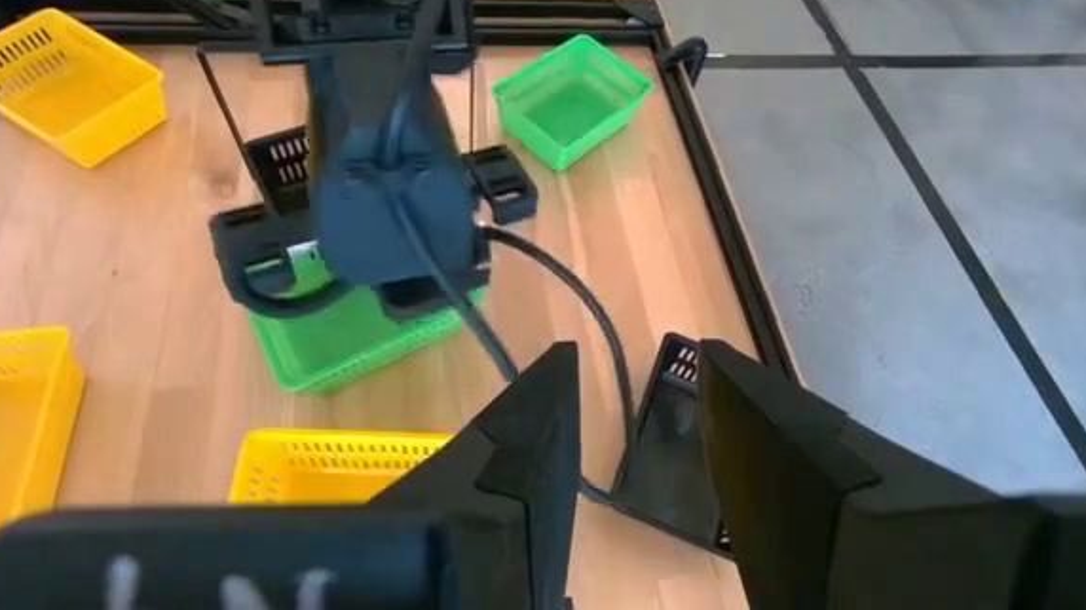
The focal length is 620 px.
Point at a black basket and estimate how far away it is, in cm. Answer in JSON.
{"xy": [665, 487], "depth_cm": 51.4}
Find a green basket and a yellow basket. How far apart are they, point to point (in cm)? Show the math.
Green basket: at (572, 97), depth ≈ 74.2 cm
Yellow basket: at (71, 86), depth ≈ 63.3 cm
Difference in the image plane ≈ 52.0 cm
Depth difference = 74.2 − 63.3 = 10.9 cm
Distance = √(difference in the image plane² + depth difference²) = √(52.0² + 10.9²) = 53.1 cm
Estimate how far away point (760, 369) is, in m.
0.091
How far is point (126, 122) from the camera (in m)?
0.593
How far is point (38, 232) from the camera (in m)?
0.549
